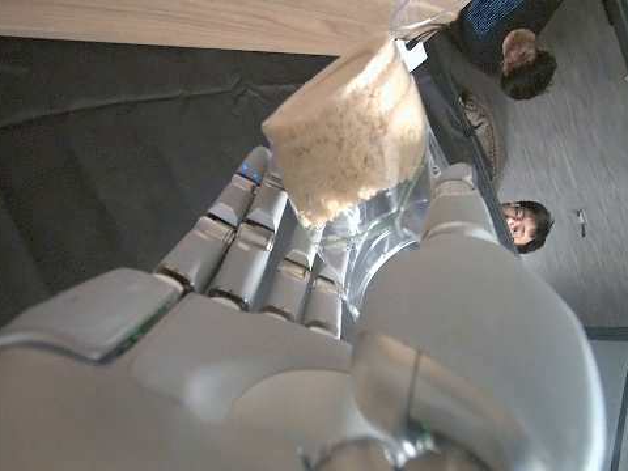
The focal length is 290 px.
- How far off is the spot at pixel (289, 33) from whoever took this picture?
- Roughly 61.3 cm
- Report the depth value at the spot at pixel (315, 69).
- Roughly 70.7 cm
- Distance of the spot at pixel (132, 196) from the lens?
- Roughly 44.5 cm
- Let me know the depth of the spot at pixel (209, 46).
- Roughly 55.6 cm
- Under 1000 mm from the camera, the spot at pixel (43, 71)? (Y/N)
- Y
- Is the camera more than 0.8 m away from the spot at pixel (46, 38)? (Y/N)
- N
